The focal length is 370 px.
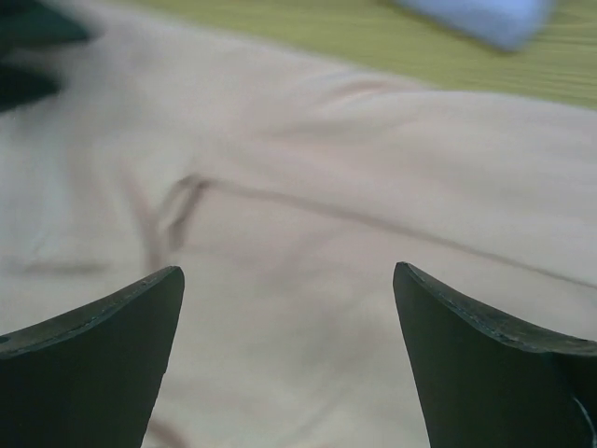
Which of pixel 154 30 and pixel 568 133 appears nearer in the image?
pixel 568 133

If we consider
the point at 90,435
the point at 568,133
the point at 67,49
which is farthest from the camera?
the point at 67,49

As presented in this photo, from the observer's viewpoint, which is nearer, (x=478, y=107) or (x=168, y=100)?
(x=478, y=107)

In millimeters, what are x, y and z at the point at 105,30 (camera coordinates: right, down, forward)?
(-166, -167, 311)

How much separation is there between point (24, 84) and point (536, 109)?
1.267 ft

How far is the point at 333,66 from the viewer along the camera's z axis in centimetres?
27.1

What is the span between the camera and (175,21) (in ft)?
0.98

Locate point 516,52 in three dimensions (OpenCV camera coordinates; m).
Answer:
(0.146, -0.118, 0.247)

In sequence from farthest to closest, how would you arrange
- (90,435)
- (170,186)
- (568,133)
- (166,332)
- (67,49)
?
(67,49)
(170,186)
(568,133)
(166,332)
(90,435)

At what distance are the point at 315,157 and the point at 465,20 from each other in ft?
0.45

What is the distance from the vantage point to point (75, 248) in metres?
0.31

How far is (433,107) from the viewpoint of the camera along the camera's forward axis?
0.26 metres

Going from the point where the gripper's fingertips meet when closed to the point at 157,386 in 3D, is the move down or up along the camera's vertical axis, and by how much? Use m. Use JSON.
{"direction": "down", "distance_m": 0.034}

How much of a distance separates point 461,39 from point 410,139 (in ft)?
0.25

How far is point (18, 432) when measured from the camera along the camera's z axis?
6.7 centimetres

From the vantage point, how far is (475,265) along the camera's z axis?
24.8cm

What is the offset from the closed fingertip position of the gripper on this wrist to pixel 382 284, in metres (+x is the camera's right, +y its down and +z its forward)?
(0.063, 0.021, 0.110)

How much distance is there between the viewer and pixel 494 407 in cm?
7.4

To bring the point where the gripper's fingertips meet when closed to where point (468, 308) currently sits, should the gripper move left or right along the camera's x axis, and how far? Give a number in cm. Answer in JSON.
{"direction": "right", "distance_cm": 4.9}

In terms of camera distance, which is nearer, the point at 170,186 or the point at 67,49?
the point at 170,186

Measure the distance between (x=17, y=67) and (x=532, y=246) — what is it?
40.8cm

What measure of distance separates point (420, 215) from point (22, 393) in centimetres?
23.6

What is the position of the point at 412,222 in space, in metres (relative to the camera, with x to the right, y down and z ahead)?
(0.078, -0.003, 0.257)

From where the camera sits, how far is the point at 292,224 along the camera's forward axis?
27.4cm

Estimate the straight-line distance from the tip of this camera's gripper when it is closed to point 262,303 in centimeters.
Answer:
13.4

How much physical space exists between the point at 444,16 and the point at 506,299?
197 mm

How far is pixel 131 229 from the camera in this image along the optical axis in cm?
30.0
